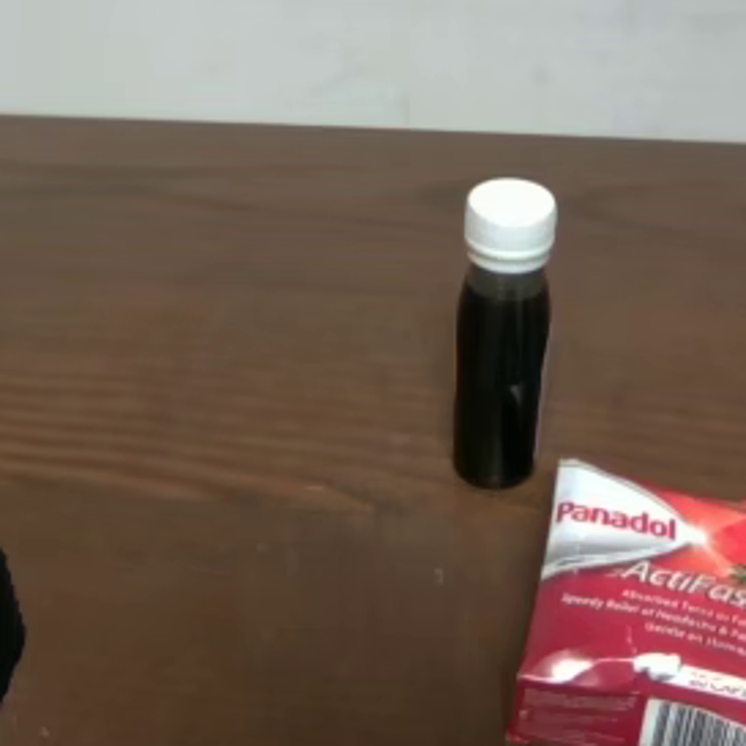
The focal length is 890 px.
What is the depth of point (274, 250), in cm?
48.2
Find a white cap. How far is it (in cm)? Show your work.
Location: (509, 209)
Opposite edges: (510, 178), (510, 271)
Size in the image = 271 - 178 = 93 px
Physical size: about 3.2 cm
Distance = focal length * physical size / size in the image = 890 * 3.2 / 93 = 30.6 cm
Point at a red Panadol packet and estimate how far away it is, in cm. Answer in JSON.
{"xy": [648, 668], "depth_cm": 23.2}
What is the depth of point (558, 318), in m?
0.427
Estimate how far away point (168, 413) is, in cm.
36.9
